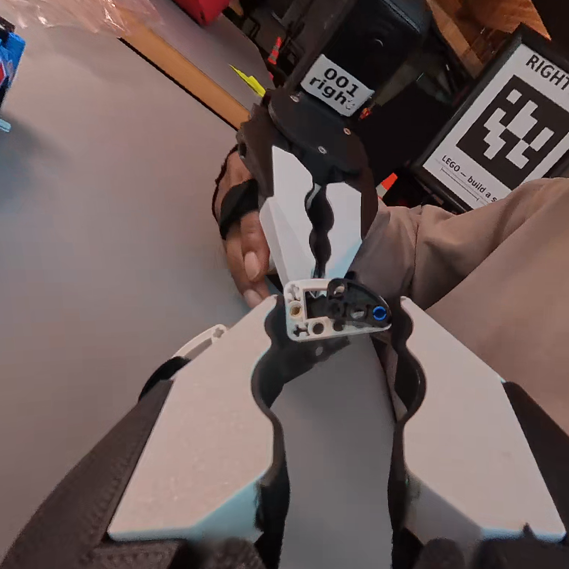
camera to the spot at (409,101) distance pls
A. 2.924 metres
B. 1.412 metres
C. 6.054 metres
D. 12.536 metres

B

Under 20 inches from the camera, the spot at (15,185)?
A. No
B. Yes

B

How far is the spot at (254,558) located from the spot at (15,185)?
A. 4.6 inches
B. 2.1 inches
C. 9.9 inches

C

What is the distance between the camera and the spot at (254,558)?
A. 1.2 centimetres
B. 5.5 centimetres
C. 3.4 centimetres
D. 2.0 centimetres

B

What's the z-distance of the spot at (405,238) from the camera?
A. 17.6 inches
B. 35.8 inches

A

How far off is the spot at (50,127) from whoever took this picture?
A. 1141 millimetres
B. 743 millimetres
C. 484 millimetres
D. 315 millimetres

D

